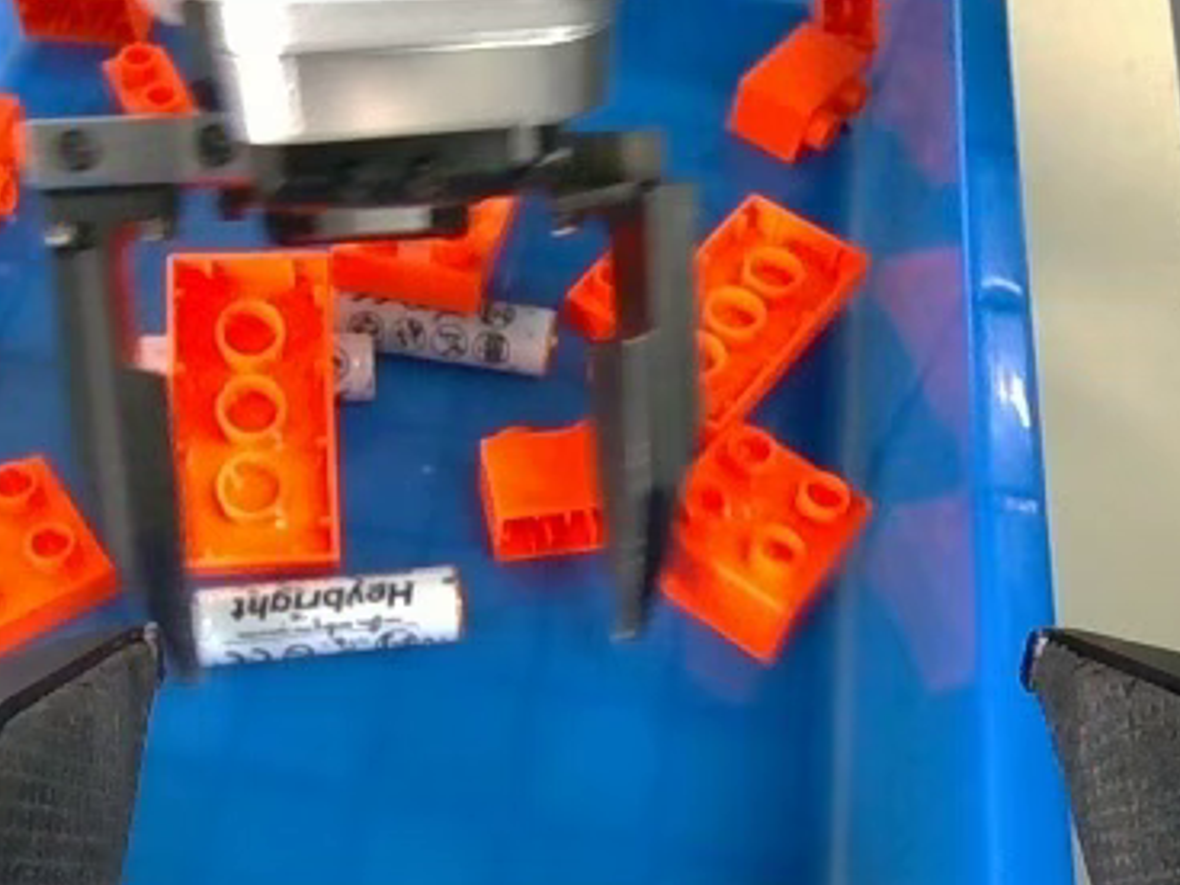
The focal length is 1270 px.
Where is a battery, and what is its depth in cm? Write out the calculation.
Location: (328, 614)
Edges: (192, 628), (464, 601)
Size in the image = √((464 - 192)² + (628 - 601)²) = 273 px
True size ≈ 4.4 cm
Distance = focal length × true size / size in the image = 1270 × 4.4 / 273 = 20.5 cm
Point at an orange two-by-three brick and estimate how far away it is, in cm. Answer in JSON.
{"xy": [251, 396], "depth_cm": 21.9}
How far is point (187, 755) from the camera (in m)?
0.20
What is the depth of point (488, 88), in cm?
12.8
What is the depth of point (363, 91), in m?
0.13
